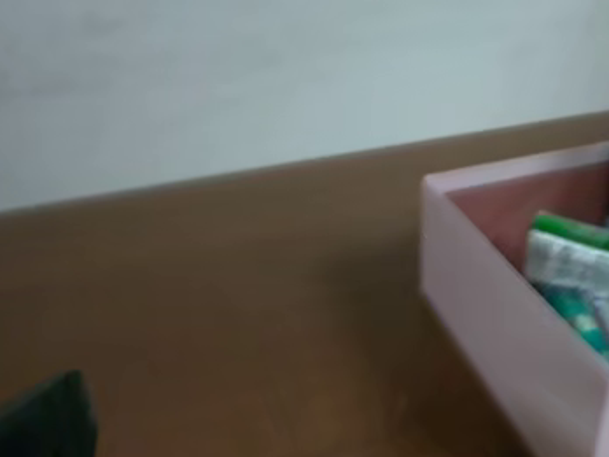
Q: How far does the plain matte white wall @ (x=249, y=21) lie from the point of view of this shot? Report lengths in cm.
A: 56.8
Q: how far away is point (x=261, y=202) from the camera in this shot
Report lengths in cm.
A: 56.7
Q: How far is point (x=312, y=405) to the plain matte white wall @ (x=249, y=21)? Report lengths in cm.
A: 39.0
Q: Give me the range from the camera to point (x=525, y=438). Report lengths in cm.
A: 29.7
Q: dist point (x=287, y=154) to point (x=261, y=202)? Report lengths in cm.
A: 9.6
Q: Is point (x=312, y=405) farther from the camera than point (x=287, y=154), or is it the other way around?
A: point (x=287, y=154)
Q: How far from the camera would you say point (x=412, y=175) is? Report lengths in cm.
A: 58.6
